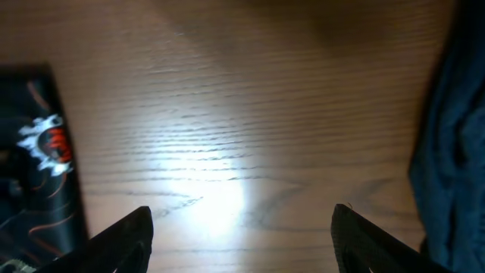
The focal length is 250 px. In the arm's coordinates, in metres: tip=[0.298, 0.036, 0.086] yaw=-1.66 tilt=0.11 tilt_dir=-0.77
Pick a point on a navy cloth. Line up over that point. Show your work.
Navy cloth: at (447, 171)
Spot straight below the gripper: (231, 136)
Offset right in the picture ≈ 0.159 m
Offset up in the picture ≈ -0.021 m
Picture right, in the arm's axes = (cos(yaw), sin(yaw)) = (cos(-1.66), sin(-1.66)) = (-0.089, -0.996)
Picture up, in the arm's axes = (-sin(yaw), cos(yaw)) = (0.996, -0.089)
Move = offset right × picture right + offset up × picture up = 0.159 × (-0.089, -0.996) + (-0.021) × (0.996, -0.089) = (-0.035, -0.156) m
Target = tip + move = (0.298, 0.036) + (-0.035, -0.156) = (0.263, -0.120) m
Distance to move = √((-0.035)² + (-0.156)²) = 0.160 m
Lined up before moving (within 0.02 m)? 0.160 ≥ 0.02, so no
